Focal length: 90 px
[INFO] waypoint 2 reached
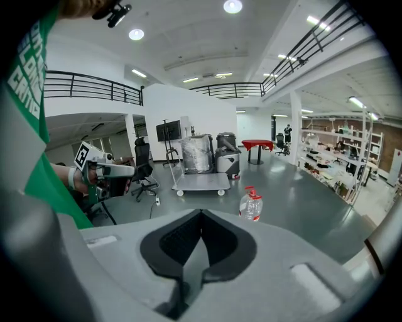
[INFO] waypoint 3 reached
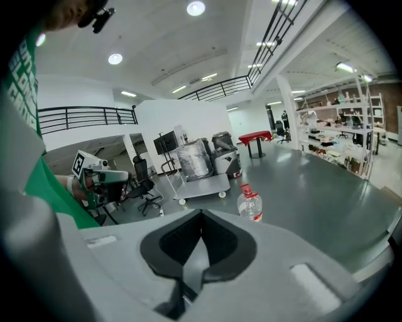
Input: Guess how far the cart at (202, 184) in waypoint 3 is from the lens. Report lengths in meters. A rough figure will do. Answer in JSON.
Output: {"estimate_m": 2.0}
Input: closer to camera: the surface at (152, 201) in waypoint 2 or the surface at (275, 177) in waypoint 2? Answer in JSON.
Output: {"estimate": "surface at (152, 201) in waypoint 2"}
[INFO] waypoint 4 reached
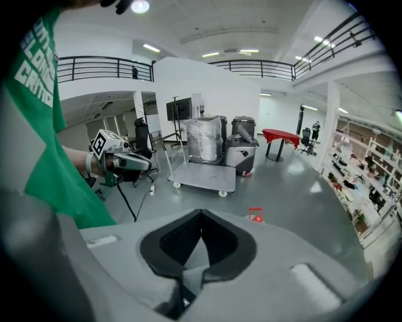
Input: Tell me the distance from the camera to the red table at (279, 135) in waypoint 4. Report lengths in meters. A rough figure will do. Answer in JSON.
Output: {"estimate_m": 1.8}
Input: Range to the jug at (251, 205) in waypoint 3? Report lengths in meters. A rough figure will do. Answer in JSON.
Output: {"estimate_m": 0.8}
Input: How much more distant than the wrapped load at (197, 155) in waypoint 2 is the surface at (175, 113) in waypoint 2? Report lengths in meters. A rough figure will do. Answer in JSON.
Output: {"estimate_m": 1.3}
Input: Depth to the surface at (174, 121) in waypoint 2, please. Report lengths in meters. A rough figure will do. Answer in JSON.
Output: {"estimate_m": 3.3}
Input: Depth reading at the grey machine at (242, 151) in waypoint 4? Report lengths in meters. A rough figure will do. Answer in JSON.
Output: {"estimate_m": 1.6}
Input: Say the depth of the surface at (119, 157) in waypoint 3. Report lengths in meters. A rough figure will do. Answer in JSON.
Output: {"estimate_m": 6.9}
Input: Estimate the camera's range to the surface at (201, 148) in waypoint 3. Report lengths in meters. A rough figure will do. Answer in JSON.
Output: {"estimate_m": 2.2}
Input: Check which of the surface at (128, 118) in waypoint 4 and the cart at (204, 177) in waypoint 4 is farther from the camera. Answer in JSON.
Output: {"estimate": "surface at (128, 118) in waypoint 4"}
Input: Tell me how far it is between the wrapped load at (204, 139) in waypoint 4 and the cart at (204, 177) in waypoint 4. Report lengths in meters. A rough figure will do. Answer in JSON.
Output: {"estimate_m": 0.7}
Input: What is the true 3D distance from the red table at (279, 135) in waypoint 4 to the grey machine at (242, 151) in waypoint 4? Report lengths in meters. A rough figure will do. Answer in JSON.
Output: {"estimate_m": 1.2}
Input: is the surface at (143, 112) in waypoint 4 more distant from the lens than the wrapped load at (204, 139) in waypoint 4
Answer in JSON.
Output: {"estimate": true}
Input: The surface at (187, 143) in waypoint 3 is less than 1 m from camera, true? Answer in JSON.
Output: {"estimate": false}
